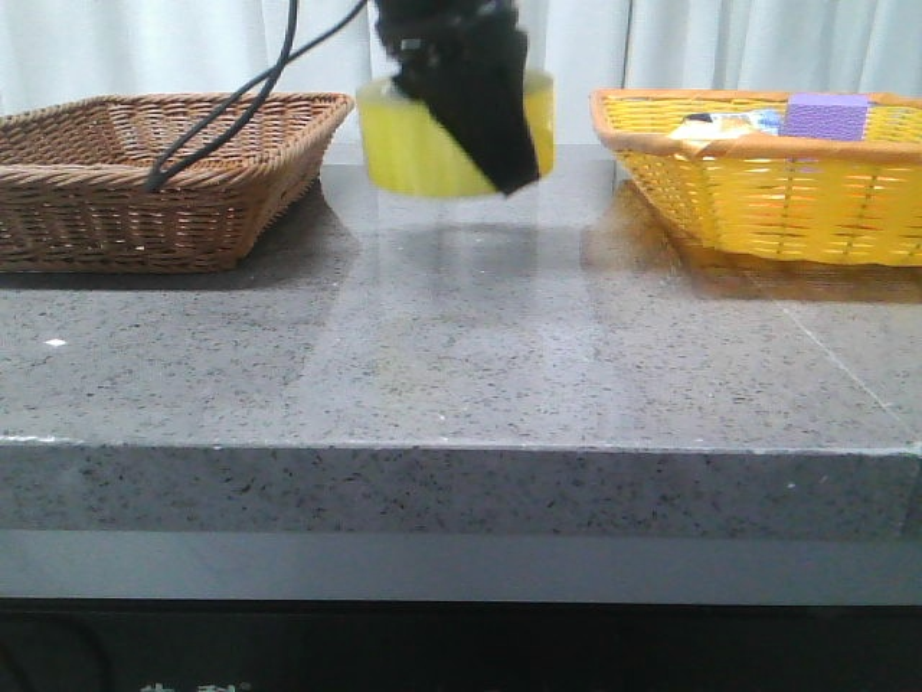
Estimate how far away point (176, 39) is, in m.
0.81
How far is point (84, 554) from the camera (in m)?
0.29
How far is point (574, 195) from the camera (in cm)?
84.9
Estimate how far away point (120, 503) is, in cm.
26.3
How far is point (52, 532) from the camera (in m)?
0.29
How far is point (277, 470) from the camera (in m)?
0.26
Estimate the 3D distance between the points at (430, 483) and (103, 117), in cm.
56.0
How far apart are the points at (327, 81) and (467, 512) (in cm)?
67.3
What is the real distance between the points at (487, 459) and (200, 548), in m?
0.13
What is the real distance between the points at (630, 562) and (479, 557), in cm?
6.3
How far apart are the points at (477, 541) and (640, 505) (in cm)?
7.1
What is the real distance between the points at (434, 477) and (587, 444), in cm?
5.6
